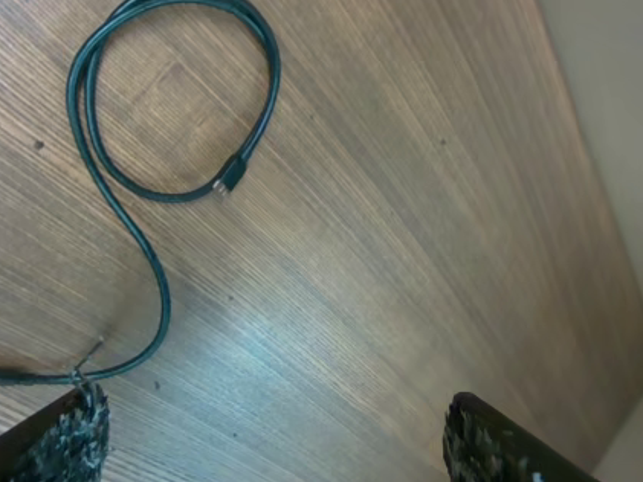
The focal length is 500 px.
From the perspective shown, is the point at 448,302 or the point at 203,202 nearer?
the point at 203,202

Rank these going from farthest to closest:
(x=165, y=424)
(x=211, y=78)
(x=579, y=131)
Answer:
(x=579, y=131)
(x=165, y=424)
(x=211, y=78)

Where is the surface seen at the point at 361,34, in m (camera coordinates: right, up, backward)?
(0.028, 0.151, -0.364)

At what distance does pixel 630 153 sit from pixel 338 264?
0.36 meters

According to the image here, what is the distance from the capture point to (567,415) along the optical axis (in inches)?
29.30

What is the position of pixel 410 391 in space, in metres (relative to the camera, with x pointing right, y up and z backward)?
(0.090, -0.154, -0.517)

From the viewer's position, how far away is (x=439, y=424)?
1.853 ft

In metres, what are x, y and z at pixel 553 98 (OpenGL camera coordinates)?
(0.232, 0.143, -0.513)

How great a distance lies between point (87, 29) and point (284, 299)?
230 mm

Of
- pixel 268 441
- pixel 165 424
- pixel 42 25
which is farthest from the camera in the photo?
pixel 268 441

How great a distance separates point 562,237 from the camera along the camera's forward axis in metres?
0.60

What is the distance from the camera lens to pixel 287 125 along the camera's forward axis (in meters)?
0.35

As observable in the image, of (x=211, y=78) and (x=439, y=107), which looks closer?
(x=211, y=78)

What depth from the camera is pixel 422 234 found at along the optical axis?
18.11 inches

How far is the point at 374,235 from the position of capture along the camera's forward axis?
1.400 feet

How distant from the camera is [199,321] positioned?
0.35 meters

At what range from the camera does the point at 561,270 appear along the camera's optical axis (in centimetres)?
61.7

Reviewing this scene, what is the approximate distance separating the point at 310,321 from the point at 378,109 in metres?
0.18

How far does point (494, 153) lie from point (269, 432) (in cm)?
33.0

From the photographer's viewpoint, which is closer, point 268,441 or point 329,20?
point 329,20

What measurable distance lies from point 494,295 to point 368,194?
0.23m

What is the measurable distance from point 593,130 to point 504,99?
0.486ft

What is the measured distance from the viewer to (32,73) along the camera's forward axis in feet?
0.83
